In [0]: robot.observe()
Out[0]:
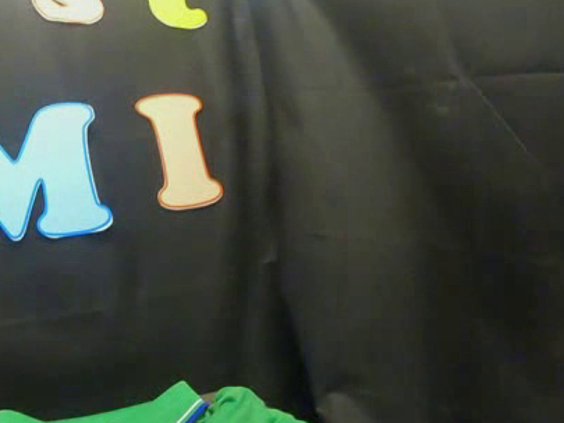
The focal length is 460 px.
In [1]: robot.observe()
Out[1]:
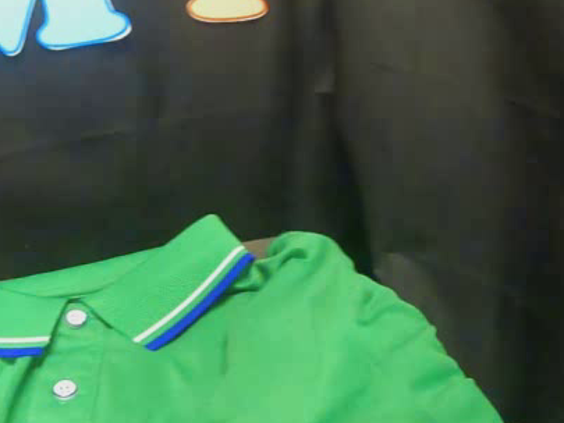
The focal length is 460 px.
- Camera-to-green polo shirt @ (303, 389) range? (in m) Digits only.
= 0.169
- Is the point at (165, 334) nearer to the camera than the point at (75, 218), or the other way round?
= point at (165, 334)
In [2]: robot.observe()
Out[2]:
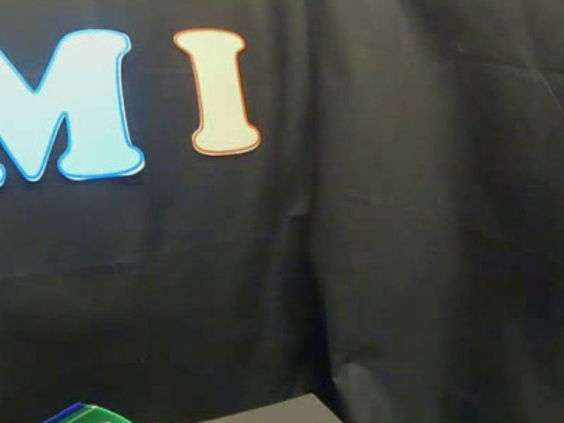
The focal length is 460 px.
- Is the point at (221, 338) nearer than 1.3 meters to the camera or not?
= yes
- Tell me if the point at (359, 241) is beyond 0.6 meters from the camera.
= yes
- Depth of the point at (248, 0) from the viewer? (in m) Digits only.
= 0.911
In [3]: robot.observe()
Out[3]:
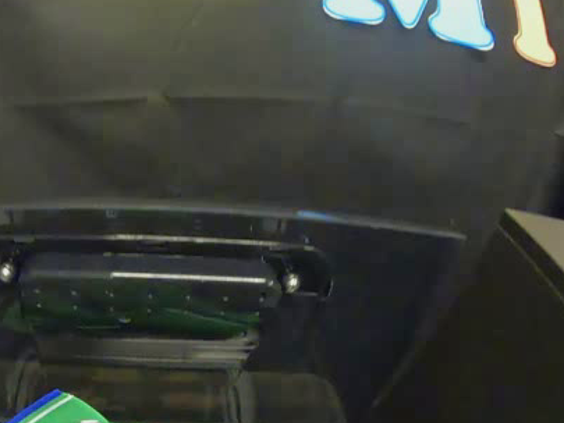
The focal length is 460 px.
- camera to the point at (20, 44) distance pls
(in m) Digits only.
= 0.537
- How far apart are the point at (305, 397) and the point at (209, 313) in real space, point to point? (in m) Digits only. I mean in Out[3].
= 0.126
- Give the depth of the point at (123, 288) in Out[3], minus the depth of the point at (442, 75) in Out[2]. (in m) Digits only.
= -0.663
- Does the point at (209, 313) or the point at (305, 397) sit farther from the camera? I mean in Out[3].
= point at (305, 397)
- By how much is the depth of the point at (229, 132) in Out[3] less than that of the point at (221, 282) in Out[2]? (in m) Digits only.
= 0.180
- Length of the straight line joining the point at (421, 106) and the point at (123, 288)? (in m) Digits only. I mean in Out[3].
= 0.766
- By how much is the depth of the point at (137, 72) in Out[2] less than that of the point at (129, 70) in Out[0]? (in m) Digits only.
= 0.173
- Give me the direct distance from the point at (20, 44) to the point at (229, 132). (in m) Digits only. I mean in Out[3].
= 0.364
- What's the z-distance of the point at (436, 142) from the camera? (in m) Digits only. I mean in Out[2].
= 0.893
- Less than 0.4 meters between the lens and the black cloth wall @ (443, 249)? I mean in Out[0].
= no
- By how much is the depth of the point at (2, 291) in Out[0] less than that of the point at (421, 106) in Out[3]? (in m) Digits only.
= 0.116
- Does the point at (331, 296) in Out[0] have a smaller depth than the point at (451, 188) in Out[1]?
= no
